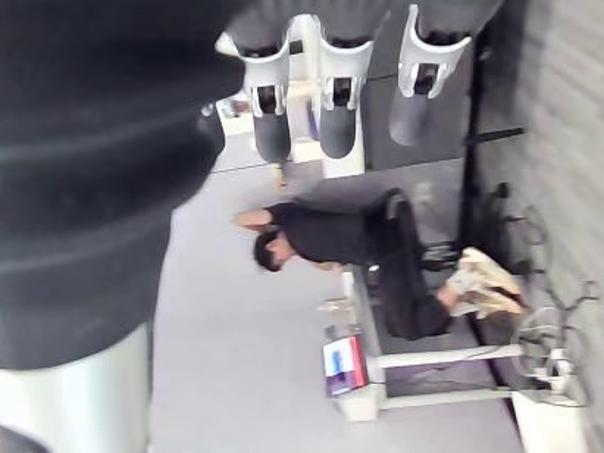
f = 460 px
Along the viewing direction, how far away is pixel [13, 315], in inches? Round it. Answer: Pixel [13, 315] sits about 3 inches away.
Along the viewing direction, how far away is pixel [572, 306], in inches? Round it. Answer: Pixel [572, 306] sits about 62 inches away.
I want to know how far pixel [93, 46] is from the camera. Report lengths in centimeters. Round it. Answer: Close to 6 centimeters.
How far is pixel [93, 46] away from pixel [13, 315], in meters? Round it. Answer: Roughly 0.05 meters in a straight line.
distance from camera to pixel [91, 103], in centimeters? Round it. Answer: Around 6 centimeters.
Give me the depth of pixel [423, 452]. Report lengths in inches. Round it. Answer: I'd estimate 75 inches.
